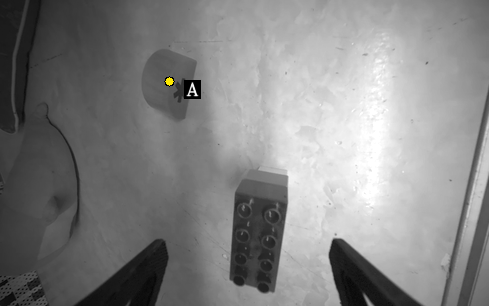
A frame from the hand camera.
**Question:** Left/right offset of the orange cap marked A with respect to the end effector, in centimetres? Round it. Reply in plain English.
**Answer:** Something like 7 centimeters left.

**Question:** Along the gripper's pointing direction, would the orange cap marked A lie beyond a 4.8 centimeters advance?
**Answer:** Yep.

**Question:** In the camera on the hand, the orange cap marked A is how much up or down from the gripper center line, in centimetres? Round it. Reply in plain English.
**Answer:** Moving 7 centimeters up aligns it.

